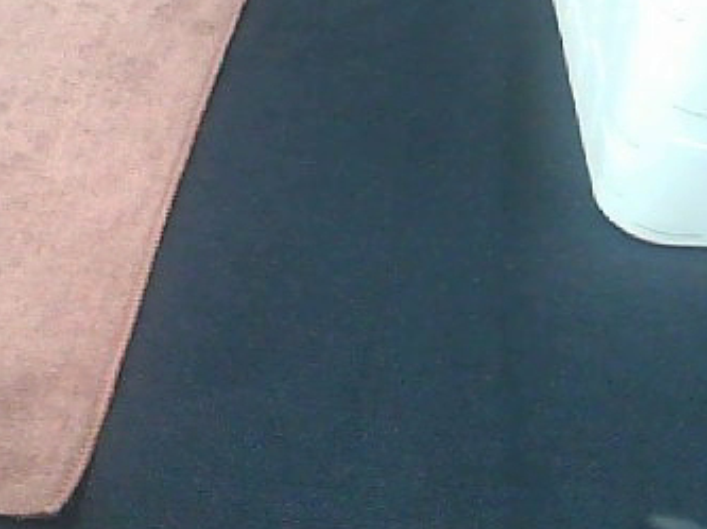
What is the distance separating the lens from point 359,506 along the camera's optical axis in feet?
1.284

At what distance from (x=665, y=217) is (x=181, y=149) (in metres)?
0.225

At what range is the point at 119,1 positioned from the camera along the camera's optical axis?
1.933 feet

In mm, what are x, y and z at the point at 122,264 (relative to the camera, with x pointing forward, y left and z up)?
(462, 102, 0)

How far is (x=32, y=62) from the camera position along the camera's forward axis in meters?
0.549

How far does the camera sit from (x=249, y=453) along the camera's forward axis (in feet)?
1.323

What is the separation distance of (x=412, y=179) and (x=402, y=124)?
0.130 feet

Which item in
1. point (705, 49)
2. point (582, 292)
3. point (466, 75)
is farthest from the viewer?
point (466, 75)

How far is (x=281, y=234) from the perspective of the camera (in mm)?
482

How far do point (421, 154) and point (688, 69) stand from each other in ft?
0.502

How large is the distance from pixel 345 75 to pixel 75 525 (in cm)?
28.2

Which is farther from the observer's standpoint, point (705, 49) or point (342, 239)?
point (342, 239)

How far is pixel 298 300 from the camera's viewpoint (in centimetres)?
45.6

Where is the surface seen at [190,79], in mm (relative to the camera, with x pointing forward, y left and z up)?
(548, 84, 95)

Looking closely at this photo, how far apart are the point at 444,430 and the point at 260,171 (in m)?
0.164

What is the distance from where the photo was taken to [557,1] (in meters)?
0.596

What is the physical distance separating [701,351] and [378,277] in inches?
5.44

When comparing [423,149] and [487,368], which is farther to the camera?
[423,149]

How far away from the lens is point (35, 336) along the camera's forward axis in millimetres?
433

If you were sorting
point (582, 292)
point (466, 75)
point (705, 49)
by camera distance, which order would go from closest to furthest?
point (705, 49), point (582, 292), point (466, 75)

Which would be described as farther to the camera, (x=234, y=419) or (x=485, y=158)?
(x=485, y=158)

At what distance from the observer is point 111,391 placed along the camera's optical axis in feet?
1.368

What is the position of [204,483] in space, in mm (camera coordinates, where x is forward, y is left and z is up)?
(394, 56, -82)
